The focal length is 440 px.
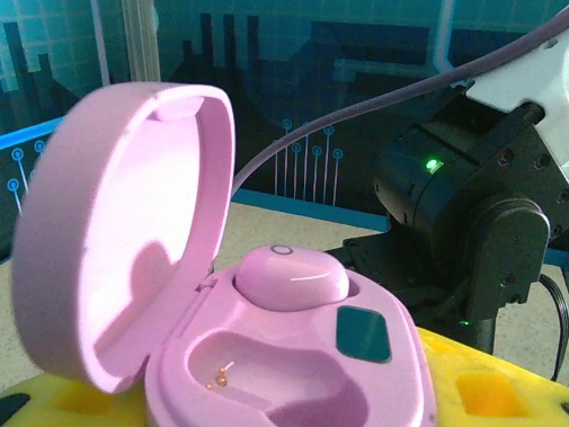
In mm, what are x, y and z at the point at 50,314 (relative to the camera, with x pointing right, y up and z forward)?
(-24, -10, 46)

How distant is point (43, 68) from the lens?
0.614m

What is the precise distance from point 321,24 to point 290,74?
93 mm

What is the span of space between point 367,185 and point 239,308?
67.0 cm

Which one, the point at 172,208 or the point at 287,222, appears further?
the point at 287,222

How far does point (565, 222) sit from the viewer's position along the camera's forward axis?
7.46 inches

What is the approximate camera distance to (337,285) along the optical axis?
8.0cm

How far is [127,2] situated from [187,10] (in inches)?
4.05

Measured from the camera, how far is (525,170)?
17.3 cm

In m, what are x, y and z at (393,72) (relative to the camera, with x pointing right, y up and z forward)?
(0.161, 0.208, 0.636)

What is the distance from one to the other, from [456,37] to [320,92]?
8.39 inches

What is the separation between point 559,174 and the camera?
0.177 meters

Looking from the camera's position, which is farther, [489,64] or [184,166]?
[489,64]

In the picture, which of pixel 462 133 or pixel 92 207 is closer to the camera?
pixel 92 207

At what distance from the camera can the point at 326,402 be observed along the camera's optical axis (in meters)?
0.062

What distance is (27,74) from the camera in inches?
23.43

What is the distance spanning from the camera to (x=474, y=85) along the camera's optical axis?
20.8cm

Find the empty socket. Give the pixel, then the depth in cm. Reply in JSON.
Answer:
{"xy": [252, 379], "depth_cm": 6.5}
